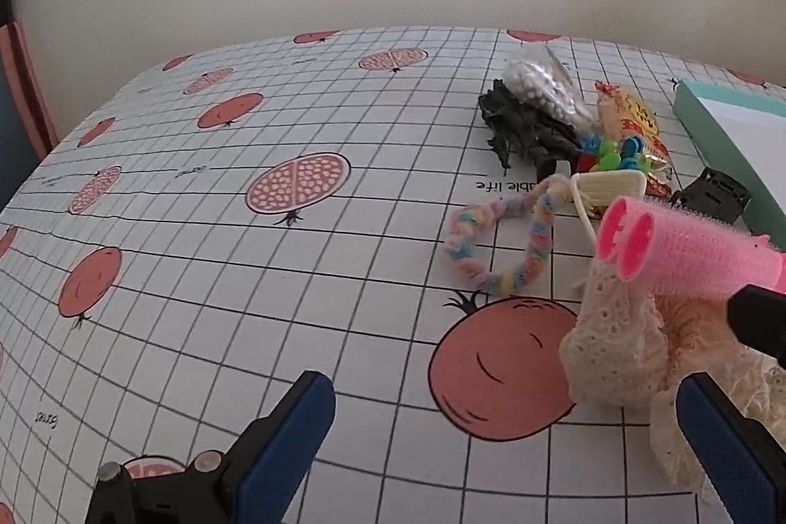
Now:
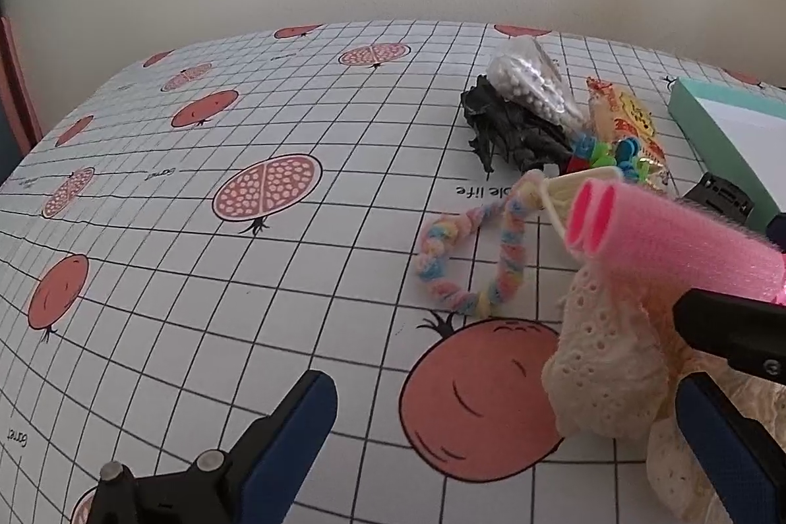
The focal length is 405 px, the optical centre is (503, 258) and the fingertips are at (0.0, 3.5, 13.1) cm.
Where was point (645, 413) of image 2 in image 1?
[647, 387]
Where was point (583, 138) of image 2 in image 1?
[592, 137]
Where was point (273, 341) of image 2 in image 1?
[310, 320]
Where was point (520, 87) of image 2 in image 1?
[534, 91]
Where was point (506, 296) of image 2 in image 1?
[529, 279]
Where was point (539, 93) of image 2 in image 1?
[551, 96]
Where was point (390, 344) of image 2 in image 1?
[419, 320]
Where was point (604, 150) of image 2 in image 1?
[611, 147]
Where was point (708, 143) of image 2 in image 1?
[710, 141]
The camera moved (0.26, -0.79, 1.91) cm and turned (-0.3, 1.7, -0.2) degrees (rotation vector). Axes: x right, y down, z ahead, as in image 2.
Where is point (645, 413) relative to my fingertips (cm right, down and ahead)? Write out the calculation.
Match in image 1: (647, 387)
Lens distortion: too large to triangulate
Depth by eye ≈ 11.3 cm
Right of the camera ≈ 4.4 cm
Down from the camera ≈ 4.8 cm
Offset = (right, down, depth) − fingertips = (4.4, 4.8, 11.3) − (0.0, 3.5, 13.1) = (4.4, 1.3, -1.8) cm
Between the fingers? maybe
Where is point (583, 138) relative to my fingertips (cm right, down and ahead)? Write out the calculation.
Match in image 1: (592, 137)
Lens distortion: small
Corrected for the turn = (592, 137) rotated by (0.3, -1.7, 0.2) degrees = (580, 136)
Parallax in x = 580 − 583 = -3 px, too small to triangulate
Depth by eye ≈ 18.6 cm
Right of the camera ≈ 3.8 cm
Down from the camera ≈ -5.8 cm
Offset = (right, down, depth) − fingertips = (3.8, -5.8, 18.6) − (0.0, 3.5, 13.1) = (3.8, -9.3, 5.5) cm
Between the fingers? no
